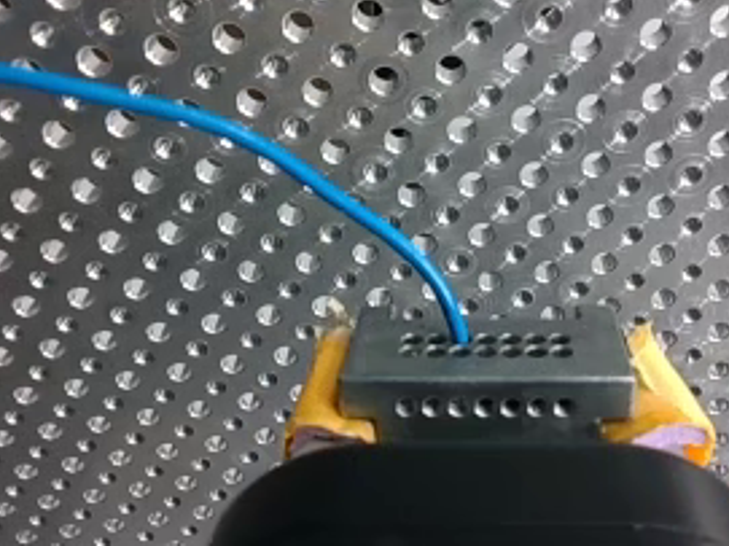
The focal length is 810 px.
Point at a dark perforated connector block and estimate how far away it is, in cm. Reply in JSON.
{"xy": [525, 388], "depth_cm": 11.0}
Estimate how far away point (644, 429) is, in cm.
11.2
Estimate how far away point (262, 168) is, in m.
0.256
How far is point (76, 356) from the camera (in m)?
0.297
